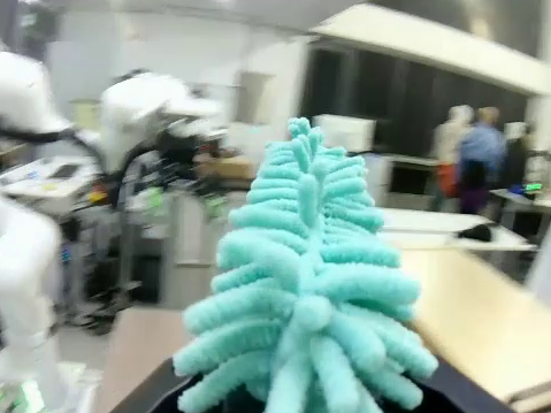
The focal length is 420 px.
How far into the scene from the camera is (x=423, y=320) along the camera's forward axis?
386mm

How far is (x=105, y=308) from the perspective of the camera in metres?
2.25

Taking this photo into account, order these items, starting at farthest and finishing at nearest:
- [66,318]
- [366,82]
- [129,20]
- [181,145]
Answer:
1. [366,82]
2. [129,20]
3. [66,318]
4. [181,145]

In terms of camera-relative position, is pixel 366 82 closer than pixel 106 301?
No

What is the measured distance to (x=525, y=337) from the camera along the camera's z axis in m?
0.35

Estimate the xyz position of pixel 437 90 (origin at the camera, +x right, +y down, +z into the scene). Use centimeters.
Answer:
(270.9, -194.8, 640.2)

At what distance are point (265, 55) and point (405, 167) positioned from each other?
288.0cm

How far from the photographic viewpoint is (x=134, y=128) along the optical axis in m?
0.69

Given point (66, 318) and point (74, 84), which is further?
point (74, 84)

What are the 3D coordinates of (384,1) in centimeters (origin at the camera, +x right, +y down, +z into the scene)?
(168.3, -319.5, 577.2)

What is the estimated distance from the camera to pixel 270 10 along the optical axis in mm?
4560

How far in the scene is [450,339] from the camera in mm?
351

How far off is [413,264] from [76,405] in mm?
765

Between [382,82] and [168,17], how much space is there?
3480 millimetres

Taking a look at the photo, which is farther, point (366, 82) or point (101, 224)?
point (366, 82)

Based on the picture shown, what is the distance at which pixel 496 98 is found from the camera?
6397 millimetres

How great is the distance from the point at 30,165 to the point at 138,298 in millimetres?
1219

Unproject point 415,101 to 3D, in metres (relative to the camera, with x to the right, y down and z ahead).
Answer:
(2.322, -1.738, 6.466)

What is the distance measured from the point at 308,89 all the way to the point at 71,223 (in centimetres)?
493.3

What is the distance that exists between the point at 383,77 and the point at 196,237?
4.37 m

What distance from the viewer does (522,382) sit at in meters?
0.28

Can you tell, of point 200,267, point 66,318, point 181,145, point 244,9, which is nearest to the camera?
point 181,145

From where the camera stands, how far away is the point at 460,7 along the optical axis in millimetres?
5720
